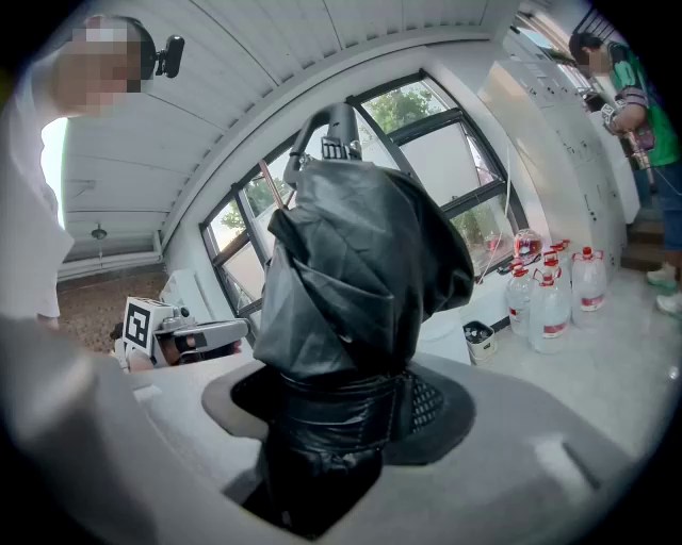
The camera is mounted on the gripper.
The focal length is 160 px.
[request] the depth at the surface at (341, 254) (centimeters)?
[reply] 7.5 cm
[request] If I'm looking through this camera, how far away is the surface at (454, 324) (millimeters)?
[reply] 801 mm
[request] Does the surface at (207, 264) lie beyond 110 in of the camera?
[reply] No
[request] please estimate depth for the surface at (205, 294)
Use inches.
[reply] 69.8 in
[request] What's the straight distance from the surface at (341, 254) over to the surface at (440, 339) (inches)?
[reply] 42.2 in
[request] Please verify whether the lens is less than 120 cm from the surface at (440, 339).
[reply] Yes
